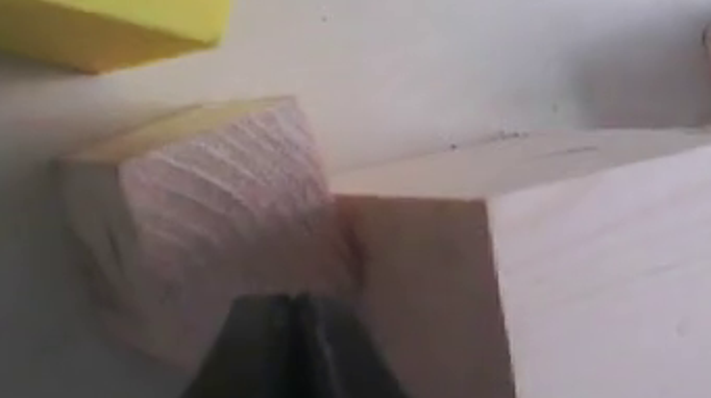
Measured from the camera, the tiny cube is 176mm away.
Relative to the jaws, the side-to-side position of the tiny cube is 17mm to the left.
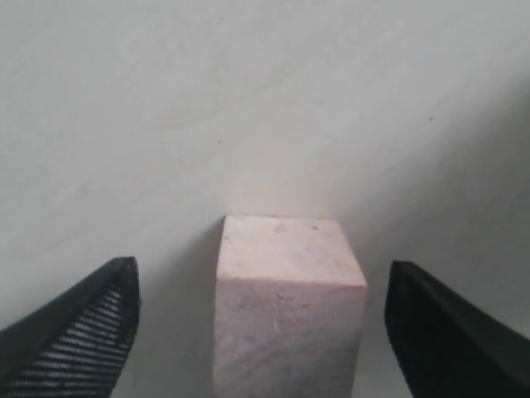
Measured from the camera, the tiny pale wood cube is 99mm away.
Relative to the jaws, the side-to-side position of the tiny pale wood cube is 4mm to the right.
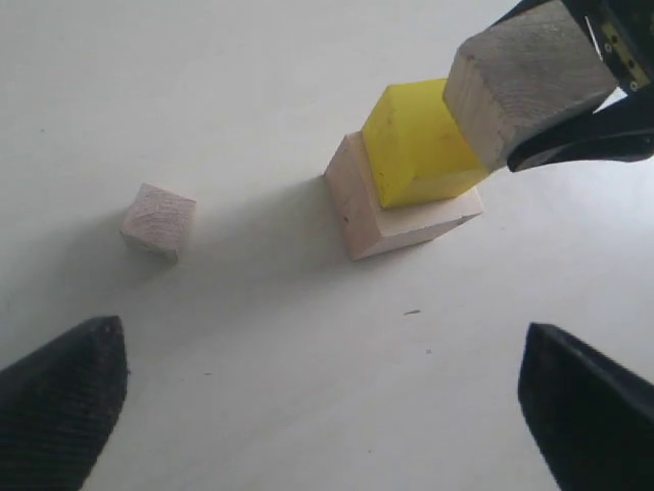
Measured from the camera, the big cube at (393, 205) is 330mm away.
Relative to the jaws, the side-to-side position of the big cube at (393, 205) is 44mm to the right.
